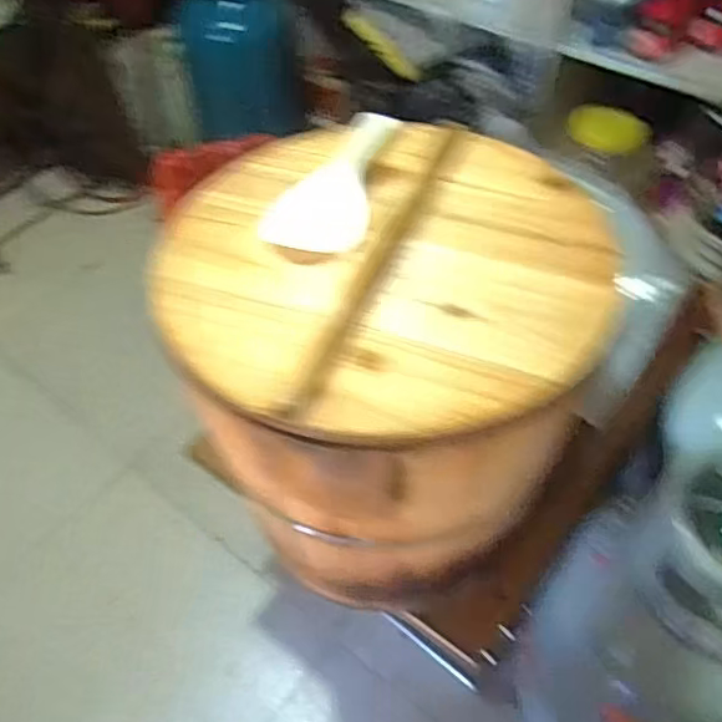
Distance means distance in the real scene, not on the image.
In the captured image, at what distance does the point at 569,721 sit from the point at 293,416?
73.7 cm

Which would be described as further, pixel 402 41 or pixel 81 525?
pixel 402 41

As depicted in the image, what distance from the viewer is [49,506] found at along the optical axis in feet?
5.02

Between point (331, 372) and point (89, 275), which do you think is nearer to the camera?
point (331, 372)

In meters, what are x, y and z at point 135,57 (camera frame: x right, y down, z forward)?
(-0.707, -0.948, 2.208)

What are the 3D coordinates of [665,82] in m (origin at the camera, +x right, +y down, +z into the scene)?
(0.703, -0.642, 1.646)

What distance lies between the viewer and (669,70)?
1637mm

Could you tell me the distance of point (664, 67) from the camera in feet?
5.37

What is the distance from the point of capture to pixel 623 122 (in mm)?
1774

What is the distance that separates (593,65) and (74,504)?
1.57 meters

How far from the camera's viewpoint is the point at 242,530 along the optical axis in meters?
1.44

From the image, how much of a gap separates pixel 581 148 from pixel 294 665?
4.638 ft

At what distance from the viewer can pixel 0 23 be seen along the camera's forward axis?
177.8 centimetres

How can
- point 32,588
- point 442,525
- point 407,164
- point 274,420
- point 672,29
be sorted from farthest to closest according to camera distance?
point 672,29 > point 32,588 > point 407,164 > point 442,525 > point 274,420

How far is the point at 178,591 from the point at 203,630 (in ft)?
0.32

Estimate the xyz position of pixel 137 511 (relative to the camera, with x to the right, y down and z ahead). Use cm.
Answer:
(-48.3, 32.4, 150.1)

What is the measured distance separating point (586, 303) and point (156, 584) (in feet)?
3.73

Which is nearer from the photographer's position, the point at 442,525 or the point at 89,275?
the point at 442,525

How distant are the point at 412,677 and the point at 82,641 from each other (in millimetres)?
636

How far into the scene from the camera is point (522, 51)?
69.48 inches

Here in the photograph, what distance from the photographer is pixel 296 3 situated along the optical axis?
209.5 cm

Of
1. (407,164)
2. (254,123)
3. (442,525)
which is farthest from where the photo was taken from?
(254,123)

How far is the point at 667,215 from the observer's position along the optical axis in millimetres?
1437
